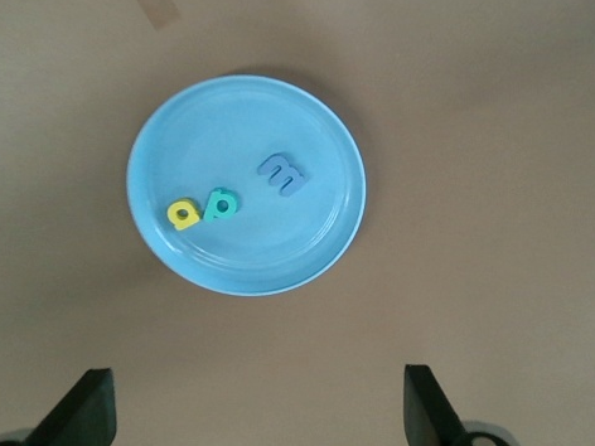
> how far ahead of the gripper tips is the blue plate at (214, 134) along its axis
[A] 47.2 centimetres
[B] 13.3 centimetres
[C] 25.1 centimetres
[C] 25.1 centimetres
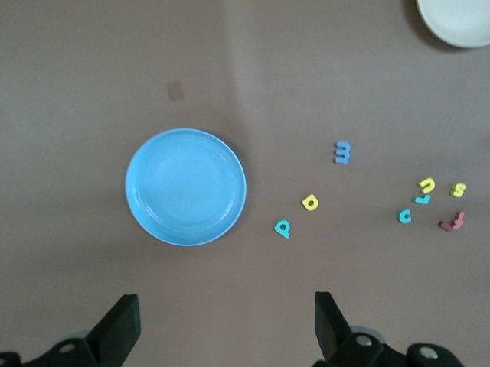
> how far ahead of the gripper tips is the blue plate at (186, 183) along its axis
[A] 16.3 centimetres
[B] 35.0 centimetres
[B] 35.0 centimetres
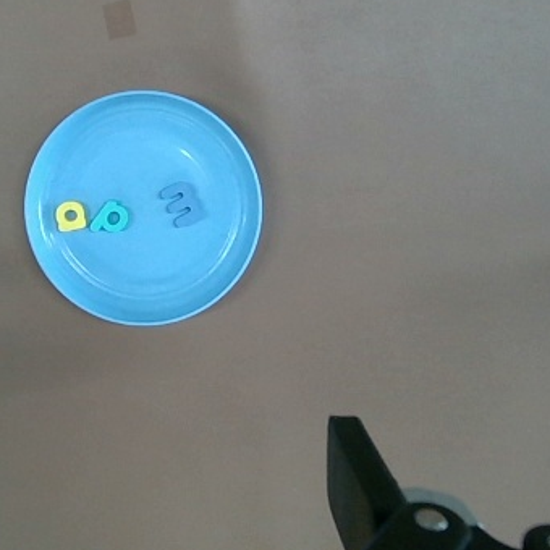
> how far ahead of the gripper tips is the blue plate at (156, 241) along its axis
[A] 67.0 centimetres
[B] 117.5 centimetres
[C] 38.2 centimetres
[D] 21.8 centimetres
[C] 38.2 centimetres
